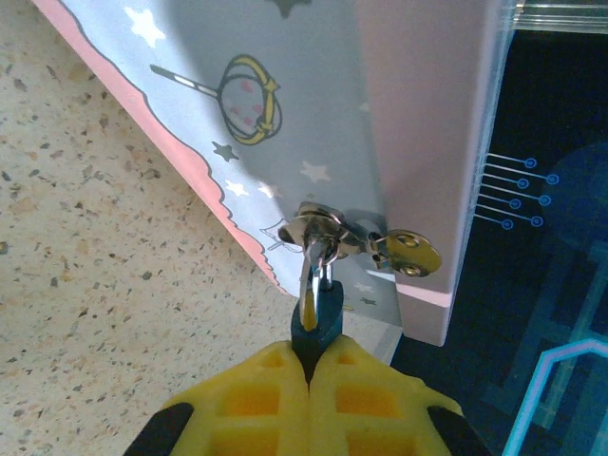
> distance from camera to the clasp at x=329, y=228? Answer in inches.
Looks like 3.4 in.
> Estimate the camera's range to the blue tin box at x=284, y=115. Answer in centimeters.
That's 6.5 cm.
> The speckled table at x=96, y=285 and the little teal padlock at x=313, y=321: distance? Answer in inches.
About 2.9 in apart.
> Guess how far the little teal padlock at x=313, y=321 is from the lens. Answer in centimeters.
I'd estimate 8.4 cm.
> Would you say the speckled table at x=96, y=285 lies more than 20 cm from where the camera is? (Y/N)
N
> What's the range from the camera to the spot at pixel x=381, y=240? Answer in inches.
It's about 3.5 in away.
